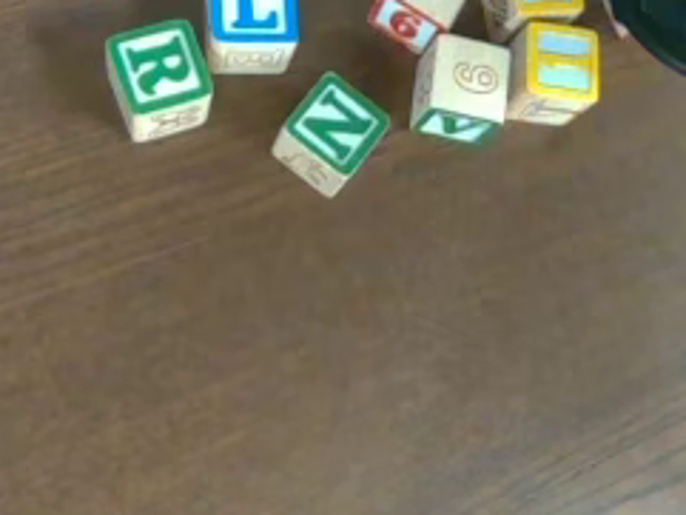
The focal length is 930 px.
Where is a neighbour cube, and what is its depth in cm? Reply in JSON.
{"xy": [337, 126], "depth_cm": 33.4}
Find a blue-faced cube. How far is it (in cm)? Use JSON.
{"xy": [254, 15], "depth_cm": 33.2}
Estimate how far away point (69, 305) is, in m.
0.33
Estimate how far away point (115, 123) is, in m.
0.34
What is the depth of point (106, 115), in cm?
34.5
